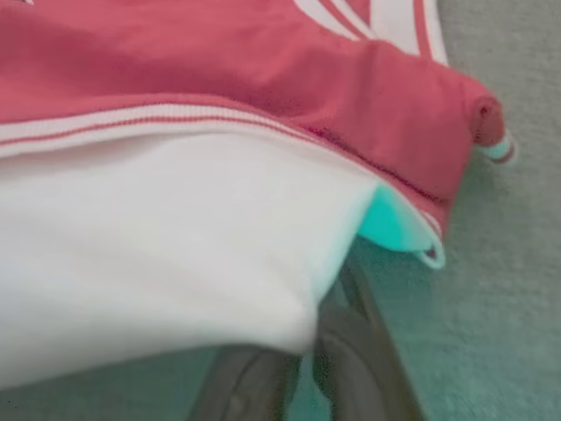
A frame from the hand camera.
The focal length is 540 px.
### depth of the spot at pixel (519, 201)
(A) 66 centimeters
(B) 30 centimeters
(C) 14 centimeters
(C) 14 centimeters

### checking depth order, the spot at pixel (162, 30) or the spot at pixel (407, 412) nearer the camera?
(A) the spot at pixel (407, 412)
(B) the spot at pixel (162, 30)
(A) the spot at pixel (407, 412)

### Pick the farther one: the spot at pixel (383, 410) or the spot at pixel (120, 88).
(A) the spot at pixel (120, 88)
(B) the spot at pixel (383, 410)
(A) the spot at pixel (120, 88)

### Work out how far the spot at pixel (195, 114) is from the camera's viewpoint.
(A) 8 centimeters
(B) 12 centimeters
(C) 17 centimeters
(B) 12 centimeters

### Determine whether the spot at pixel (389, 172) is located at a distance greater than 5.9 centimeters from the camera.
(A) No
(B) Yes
(B) Yes

